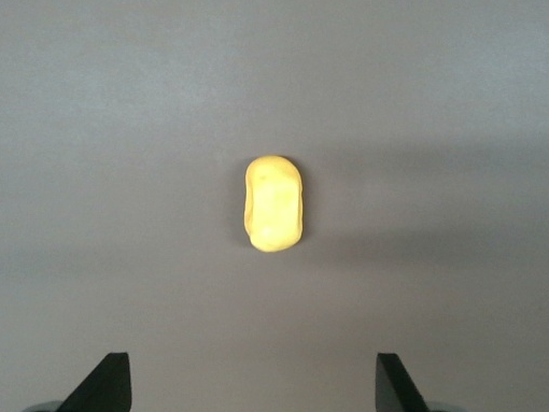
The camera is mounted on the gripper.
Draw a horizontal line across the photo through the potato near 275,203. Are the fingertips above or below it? In the photo, the fingertips are below the potato near 275,203.
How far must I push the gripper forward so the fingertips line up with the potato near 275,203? 20.8 cm along the approach axis.
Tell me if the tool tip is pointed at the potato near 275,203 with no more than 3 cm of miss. No
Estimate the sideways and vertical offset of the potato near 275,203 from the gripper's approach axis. Go 0.6 cm right and 6.1 cm up.
